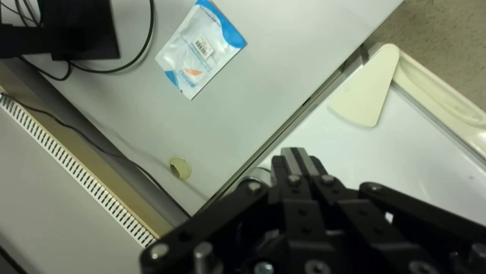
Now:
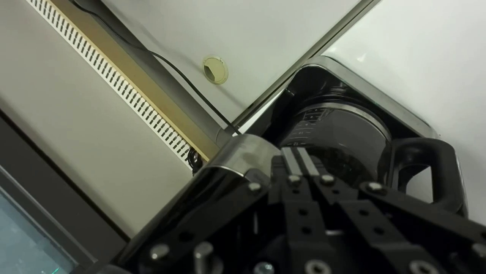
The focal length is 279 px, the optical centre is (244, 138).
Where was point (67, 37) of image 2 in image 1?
[47, 149]
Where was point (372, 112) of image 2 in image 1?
hidden
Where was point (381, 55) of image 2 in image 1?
hidden
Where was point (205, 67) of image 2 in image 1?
[171, 165]
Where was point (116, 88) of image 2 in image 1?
[89, 191]
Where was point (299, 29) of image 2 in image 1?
[246, 137]
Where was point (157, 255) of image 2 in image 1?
on the gripper
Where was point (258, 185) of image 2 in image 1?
on the gripper
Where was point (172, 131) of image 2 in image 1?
[141, 227]
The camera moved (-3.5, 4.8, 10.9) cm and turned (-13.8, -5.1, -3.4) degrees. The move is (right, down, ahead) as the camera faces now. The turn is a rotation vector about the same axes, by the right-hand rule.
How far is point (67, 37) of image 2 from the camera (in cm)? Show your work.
Match in image 1: (47, 149)
Lens distortion: small
Corrected for the turn = (47, 149) rotated by (13.8, 5.1, 3.4) degrees = (80, 72)
Disparity in y = 72 - 37 = 35 px
Pixels from centre = 72 - 138 = -66 px
Depth = (focal length × move down - pixels from centre × move ahead) / disparity = (279 × 4.8 - (-66) × 10.9) / 35 = (1339.2 - (-719.4)) / 35 = 2058.6 / 35 = 58.8 cm
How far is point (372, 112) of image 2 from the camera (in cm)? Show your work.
Match in image 1: hidden, so can't triangulate
Depth by eye ≈ 33.5 cm
